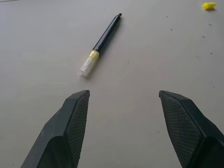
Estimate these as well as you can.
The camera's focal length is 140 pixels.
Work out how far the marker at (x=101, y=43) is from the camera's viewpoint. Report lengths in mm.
197
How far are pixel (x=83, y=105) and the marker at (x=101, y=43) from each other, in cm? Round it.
13
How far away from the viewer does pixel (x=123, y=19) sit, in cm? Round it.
23
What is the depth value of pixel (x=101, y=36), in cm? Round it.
21
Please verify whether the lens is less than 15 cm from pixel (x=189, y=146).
Yes.
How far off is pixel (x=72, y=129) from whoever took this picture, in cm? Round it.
6
